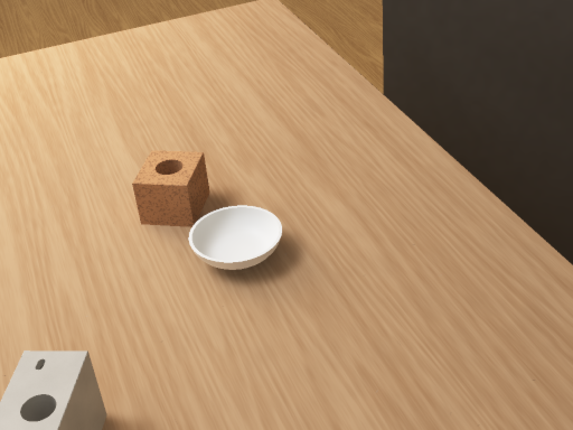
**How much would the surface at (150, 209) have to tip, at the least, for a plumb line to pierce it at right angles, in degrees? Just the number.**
90

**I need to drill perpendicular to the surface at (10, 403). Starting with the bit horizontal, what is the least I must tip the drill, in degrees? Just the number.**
90

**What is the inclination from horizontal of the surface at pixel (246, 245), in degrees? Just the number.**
0

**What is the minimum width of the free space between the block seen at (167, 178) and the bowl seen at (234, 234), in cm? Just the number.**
2.3

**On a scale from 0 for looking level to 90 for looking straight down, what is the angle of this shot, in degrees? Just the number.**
36

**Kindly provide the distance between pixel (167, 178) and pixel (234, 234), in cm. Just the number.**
9.0

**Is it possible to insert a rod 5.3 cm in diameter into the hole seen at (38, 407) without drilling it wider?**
no

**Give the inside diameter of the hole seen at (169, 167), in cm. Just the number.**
2.9

